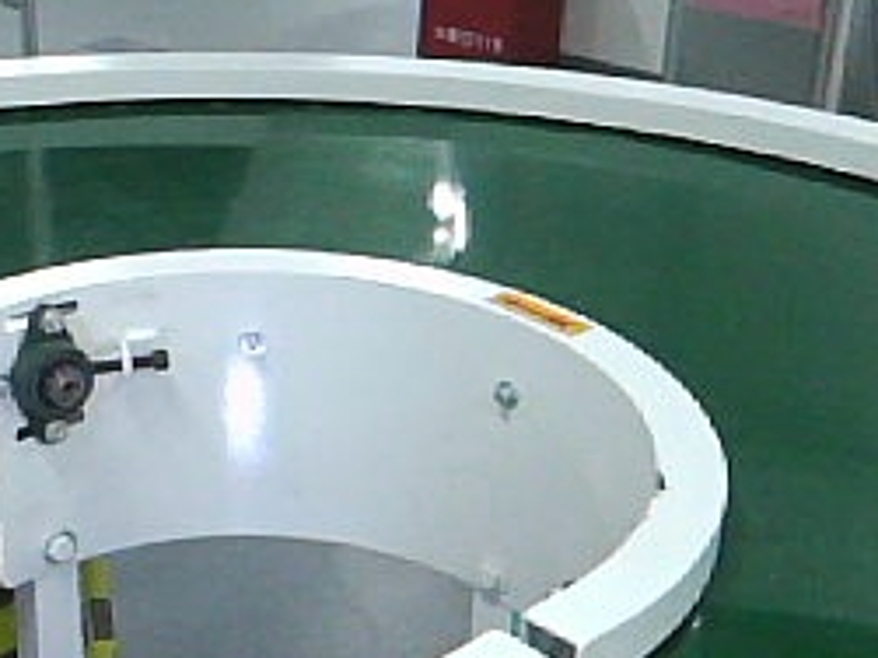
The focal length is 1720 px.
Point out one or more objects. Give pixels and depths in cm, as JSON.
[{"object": "white inner conveyor ring", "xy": [250, 523], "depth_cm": 135.6}]
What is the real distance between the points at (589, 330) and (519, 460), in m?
0.109
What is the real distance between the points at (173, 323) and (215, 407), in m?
0.078
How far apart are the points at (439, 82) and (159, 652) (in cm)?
86.0
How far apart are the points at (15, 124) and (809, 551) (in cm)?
99.9
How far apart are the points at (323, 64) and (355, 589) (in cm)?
89.2
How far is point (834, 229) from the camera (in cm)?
154.4
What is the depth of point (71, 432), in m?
1.283
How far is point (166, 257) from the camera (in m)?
1.280
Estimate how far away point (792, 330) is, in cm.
125.7
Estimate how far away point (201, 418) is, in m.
1.313
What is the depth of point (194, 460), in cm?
133.0
